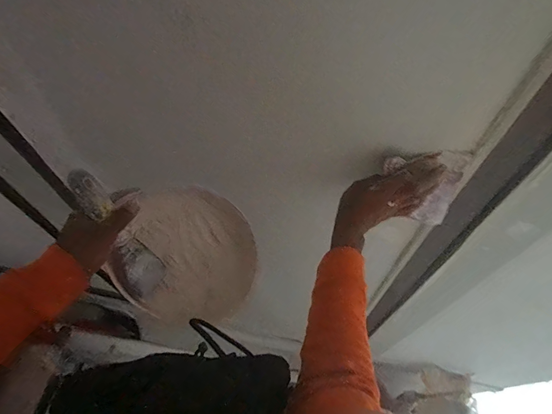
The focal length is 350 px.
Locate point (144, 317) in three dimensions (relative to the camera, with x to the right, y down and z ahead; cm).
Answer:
(-18.3, 15.4, 49.4)

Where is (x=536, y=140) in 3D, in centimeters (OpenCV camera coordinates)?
(34.0, -8.6, 44.8)

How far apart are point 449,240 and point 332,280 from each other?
0.318m

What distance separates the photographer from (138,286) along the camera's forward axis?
1.610 feet

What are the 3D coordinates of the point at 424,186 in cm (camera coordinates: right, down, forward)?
(22.0, -3.0, 51.4)

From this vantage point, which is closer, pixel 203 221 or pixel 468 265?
pixel 203 221

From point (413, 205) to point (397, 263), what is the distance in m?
0.316

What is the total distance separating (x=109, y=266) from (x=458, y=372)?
1.552 meters

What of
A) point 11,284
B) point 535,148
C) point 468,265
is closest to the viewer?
point 11,284

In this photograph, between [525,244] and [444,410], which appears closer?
[525,244]

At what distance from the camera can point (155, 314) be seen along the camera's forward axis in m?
0.505

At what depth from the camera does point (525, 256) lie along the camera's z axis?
2.211 ft

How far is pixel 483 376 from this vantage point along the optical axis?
1.439 metres

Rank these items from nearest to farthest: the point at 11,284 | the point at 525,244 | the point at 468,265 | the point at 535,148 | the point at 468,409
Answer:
the point at 11,284, the point at 535,148, the point at 525,244, the point at 468,265, the point at 468,409

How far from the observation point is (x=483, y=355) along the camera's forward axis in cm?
136.5

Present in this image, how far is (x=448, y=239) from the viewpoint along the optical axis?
0.678 meters

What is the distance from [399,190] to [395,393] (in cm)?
137.9

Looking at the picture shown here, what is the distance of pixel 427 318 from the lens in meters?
1.054

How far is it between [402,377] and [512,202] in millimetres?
1246

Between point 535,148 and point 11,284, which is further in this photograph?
point 535,148

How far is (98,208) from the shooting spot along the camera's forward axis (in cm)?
43.5

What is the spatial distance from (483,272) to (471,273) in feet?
0.077

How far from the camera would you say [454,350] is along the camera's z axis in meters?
1.397
